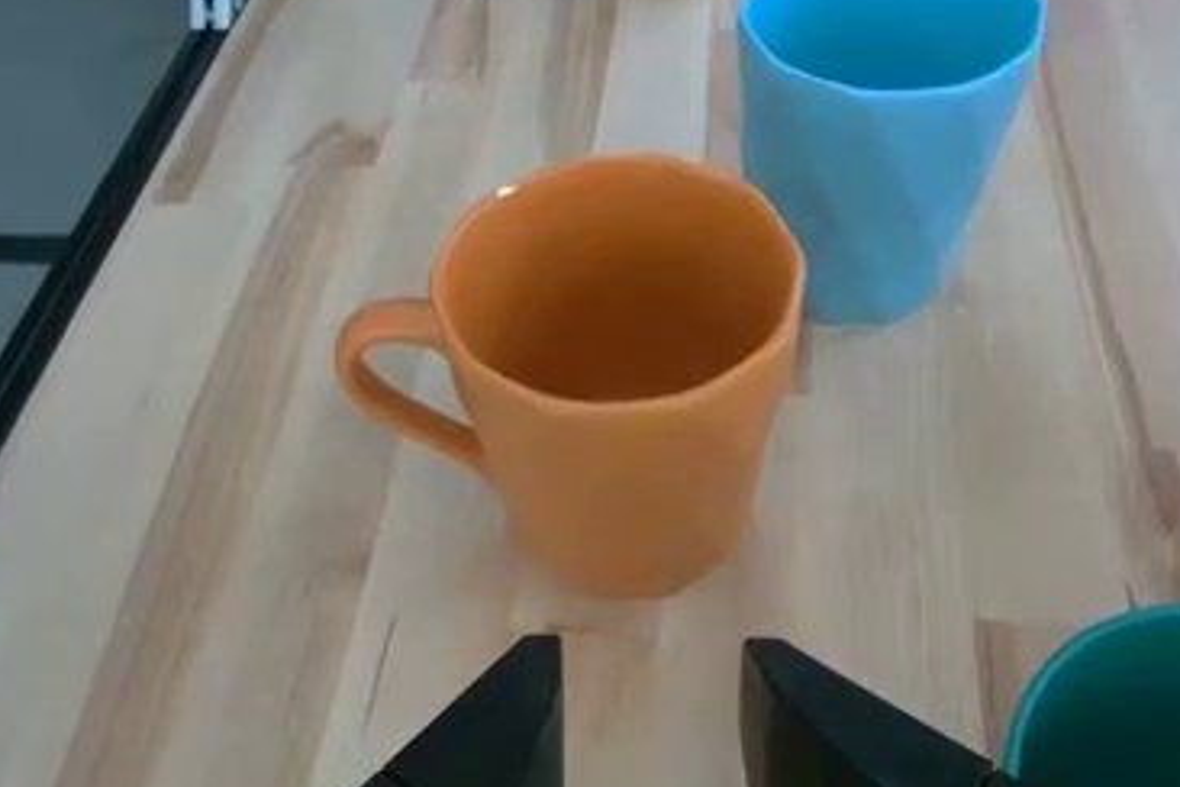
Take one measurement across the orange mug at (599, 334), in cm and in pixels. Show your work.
True size ≈ 9.6 cm
Opposite edges: (465, 220), (759, 471)
Apparent size = √((759 - 465)² + (471 - 220)²) = 387 px
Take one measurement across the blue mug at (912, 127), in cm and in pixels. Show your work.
True size ≈ 7.4 cm
Opposite edges: (746, 127), (1007, 127)
Apparent size = 1007 - 746 = 261 px
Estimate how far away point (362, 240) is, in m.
0.402
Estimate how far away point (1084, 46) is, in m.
0.438
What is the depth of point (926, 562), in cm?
30.3
